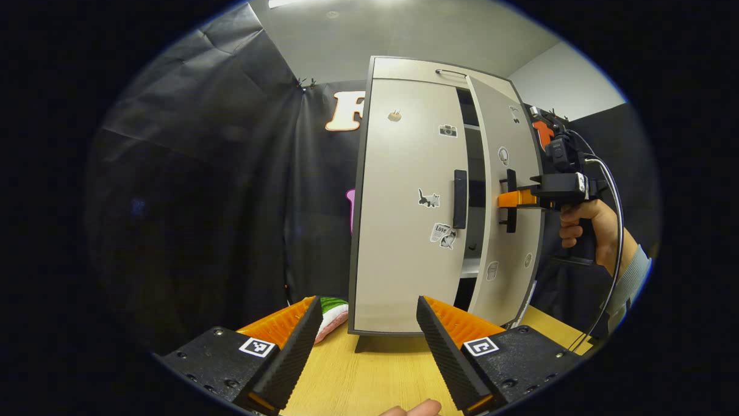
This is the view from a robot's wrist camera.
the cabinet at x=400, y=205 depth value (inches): 17
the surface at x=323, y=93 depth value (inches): 35
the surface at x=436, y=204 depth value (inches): 16
